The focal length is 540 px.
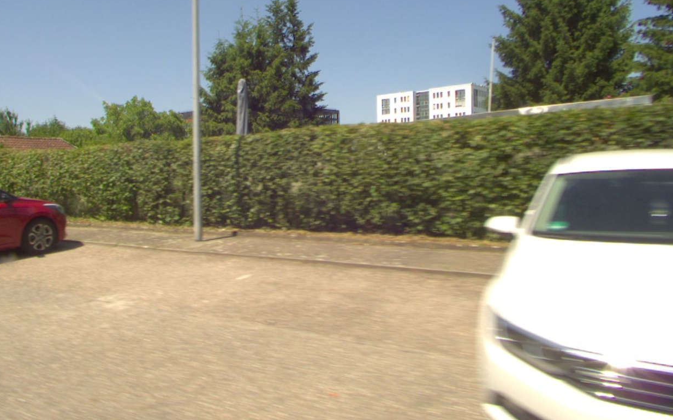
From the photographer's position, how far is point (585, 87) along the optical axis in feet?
82.4

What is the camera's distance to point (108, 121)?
158 feet

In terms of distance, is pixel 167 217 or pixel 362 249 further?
pixel 167 217

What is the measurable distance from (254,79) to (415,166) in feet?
78.4

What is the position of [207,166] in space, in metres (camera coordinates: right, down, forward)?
(-2.62, -0.86, 10.68)

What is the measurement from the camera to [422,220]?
924 centimetres

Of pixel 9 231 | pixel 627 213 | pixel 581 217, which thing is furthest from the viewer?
pixel 9 231

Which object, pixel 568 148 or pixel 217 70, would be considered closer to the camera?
pixel 568 148

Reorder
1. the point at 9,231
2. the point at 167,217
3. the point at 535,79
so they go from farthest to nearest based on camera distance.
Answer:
the point at 535,79 > the point at 167,217 > the point at 9,231

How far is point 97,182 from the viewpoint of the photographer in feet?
40.4

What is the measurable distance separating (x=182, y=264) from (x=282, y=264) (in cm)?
151

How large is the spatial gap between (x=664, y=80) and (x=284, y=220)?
1503 cm

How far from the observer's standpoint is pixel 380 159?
8.94 meters

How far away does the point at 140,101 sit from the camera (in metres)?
45.5

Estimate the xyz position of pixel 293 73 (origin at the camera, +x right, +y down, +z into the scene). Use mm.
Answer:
(-3159, -9672, 38996)

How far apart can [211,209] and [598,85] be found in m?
20.2

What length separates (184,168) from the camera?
11.1 meters

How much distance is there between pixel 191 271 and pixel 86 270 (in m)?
1.63

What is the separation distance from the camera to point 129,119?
146ft

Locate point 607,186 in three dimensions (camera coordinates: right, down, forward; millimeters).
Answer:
(2018, -177, 4280)

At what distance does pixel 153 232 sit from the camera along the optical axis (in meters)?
11.0

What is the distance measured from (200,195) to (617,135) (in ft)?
21.3

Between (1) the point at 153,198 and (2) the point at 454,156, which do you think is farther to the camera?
(1) the point at 153,198
